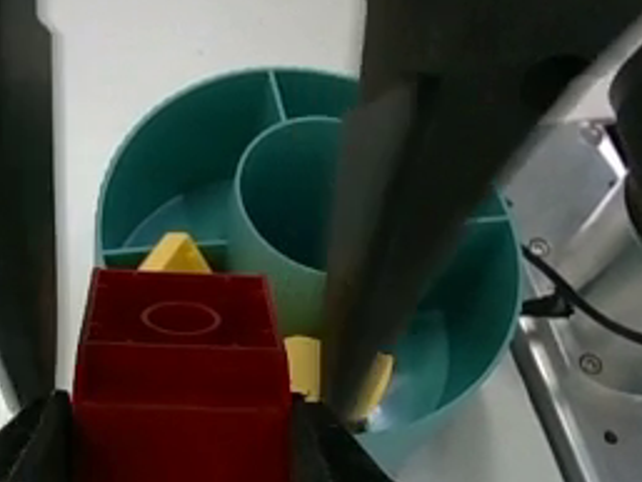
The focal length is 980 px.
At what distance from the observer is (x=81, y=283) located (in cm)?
40.9

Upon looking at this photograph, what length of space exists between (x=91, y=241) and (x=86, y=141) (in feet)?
0.18

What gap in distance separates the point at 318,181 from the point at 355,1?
21.6 cm

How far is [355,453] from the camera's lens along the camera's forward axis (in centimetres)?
11.9

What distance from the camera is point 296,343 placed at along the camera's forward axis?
0.924ft

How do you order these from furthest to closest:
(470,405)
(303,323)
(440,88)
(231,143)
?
1. (470,405)
2. (231,143)
3. (303,323)
4. (440,88)

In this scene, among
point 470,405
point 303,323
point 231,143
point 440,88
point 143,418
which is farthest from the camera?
point 470,405

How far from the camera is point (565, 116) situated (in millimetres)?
490

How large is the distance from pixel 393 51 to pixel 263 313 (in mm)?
61

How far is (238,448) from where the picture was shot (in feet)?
0.46

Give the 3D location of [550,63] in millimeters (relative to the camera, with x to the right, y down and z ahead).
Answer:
(24, -18, 106)

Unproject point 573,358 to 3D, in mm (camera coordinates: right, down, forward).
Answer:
(108, 51, 433)

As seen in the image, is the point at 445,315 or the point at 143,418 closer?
the point at 143,418

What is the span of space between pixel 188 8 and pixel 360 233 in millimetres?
400

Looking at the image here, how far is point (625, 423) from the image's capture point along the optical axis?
0.42m

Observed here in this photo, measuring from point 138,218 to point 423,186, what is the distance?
26.8 centimetres

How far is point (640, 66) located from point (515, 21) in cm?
27.5

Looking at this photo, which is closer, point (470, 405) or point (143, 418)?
point (143, 418)

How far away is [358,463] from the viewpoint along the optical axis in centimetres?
11.5

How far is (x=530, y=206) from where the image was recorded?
46.2 cm

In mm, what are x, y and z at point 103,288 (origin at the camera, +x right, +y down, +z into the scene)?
(-38, 8, 169)

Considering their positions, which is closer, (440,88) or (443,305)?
(440,88)

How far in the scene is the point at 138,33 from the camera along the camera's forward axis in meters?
0.49
